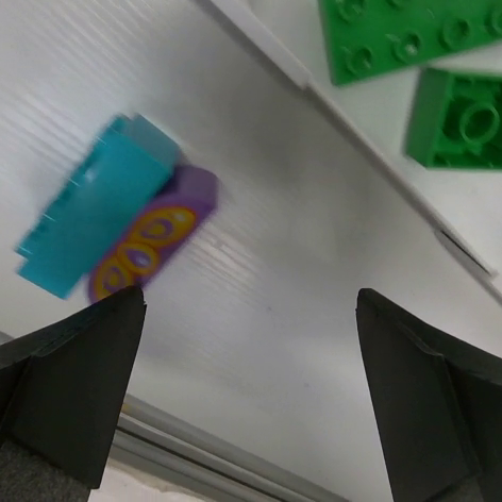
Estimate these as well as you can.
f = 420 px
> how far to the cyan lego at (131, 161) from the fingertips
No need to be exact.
roughly 6 centimeters
